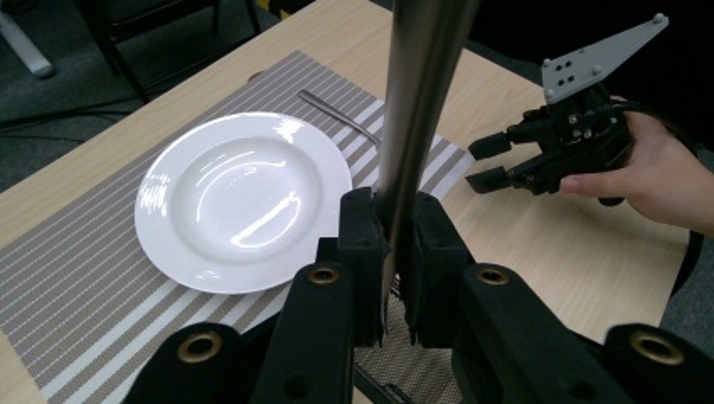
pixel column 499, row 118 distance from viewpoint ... 475mm
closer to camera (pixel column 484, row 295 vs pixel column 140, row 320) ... pixel column 484, row 295
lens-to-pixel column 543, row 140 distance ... 364mm
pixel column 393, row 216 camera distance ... 87mm
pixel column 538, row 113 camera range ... 369mm
